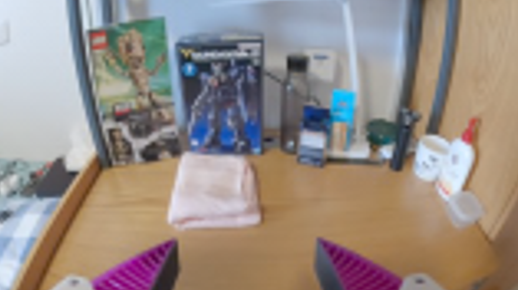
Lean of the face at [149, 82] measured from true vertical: 5 deg
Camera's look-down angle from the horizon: 32 deg
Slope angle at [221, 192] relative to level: 12 deg
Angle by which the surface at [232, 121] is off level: 86 deg
